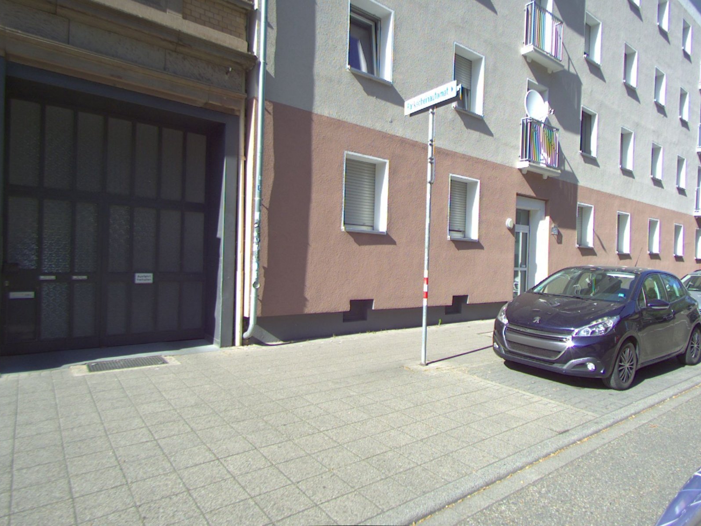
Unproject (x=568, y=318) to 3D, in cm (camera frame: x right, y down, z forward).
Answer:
(265, 64, 523)

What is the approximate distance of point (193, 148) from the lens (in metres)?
7.15

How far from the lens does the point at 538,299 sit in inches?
233

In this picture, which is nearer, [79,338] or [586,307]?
[586,307]

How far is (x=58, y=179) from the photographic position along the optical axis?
6.08m

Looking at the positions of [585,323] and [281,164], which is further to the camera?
[281,164]

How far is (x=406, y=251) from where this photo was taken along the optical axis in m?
8.79

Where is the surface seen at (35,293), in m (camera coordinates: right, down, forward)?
(-4.26, 0.40, 6.00)

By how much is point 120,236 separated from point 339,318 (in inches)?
150

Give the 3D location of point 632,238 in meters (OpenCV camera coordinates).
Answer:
(10.09, -0.85, 15.31)

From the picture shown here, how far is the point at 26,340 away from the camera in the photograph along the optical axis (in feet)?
19.5

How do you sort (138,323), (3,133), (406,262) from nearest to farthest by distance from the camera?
(3,133) → (138,323) → (406,262)

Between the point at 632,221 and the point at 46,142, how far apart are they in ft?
55.8

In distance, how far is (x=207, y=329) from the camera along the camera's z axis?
737 cm

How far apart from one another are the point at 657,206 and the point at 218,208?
17.0 m

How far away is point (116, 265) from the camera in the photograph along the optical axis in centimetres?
653

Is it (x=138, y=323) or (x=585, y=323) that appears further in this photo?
(x=138, y=323)

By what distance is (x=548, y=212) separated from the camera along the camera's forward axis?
12.1 metres

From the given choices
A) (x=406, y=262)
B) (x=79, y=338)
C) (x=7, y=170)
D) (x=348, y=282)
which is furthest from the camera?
(x=406, y=262)

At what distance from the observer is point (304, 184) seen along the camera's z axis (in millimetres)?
7338

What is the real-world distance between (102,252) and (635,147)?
55.2 feet

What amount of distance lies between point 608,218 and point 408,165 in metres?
9.17

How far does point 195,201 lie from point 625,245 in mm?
14978
